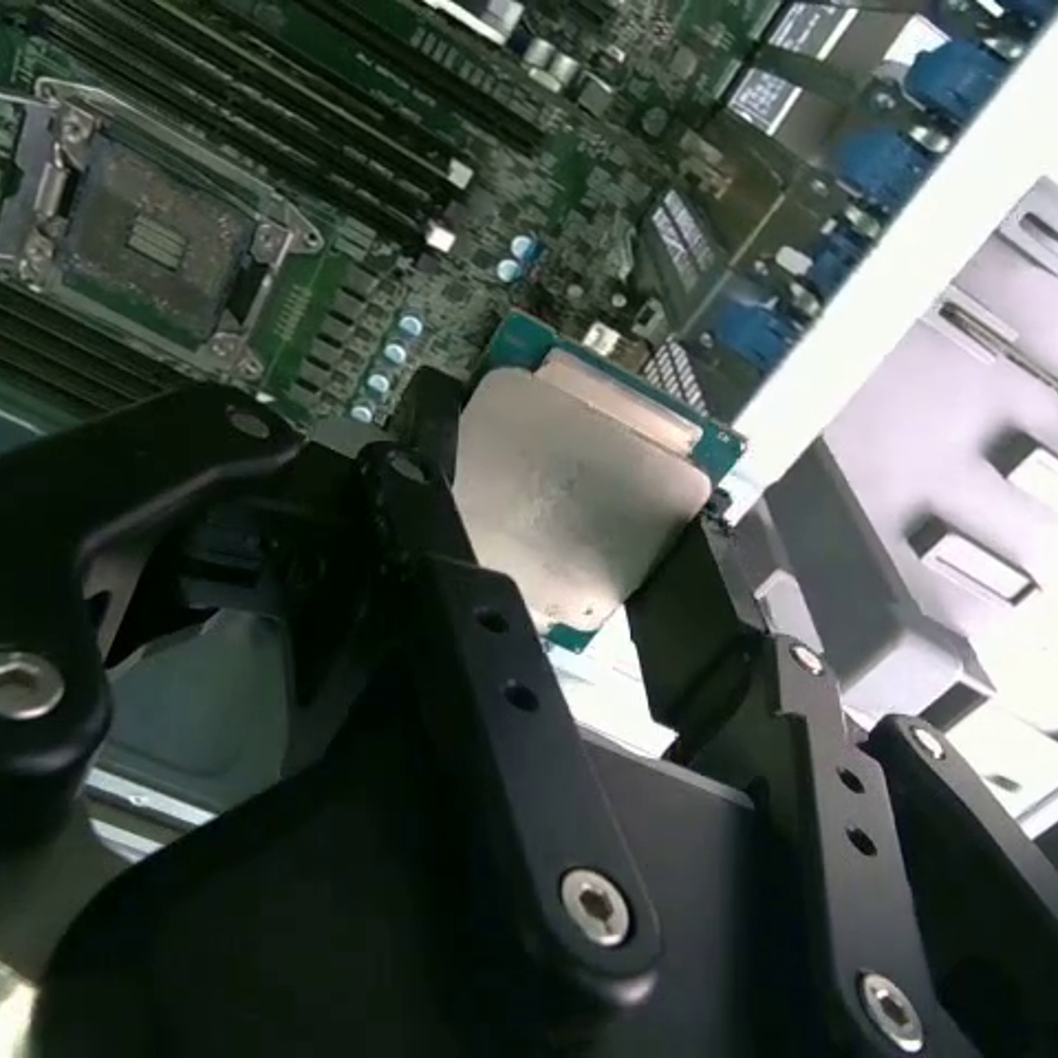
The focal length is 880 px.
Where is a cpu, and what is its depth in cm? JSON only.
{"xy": [571, 486], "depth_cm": 14.0}
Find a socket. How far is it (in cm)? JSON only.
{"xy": [157, 219], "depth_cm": 30.3}
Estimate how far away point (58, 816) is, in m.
0.061
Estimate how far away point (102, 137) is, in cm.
28.9
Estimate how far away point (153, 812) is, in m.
0.243
